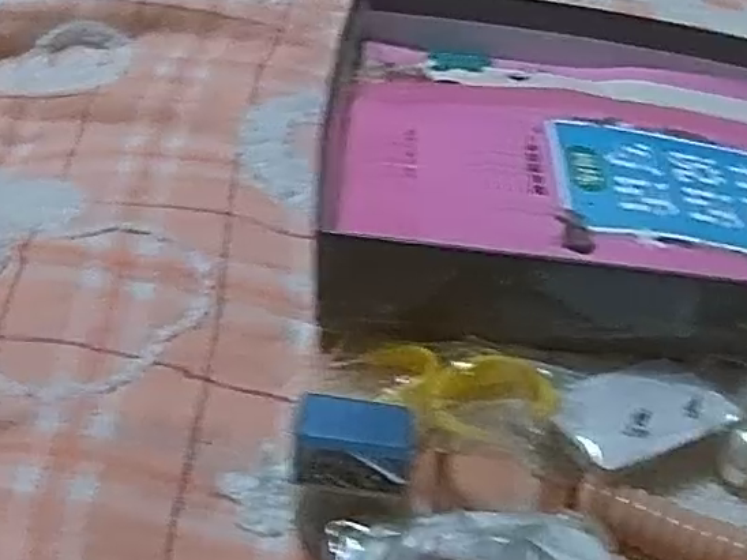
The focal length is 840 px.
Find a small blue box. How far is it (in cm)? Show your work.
Location: (359, 446)
Edge pixels: (294, 436), (414, 451)
Size in the image = √((414 - 294)² + (451 - 436)²) = 121 px
Actual size ≈ 3.0 cm
Depth = focal length · actual size / size in the image = 840 · 3.0 / 121 = 20.8 cm
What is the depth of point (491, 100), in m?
0.40
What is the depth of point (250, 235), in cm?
31.0
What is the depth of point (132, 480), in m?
0.23
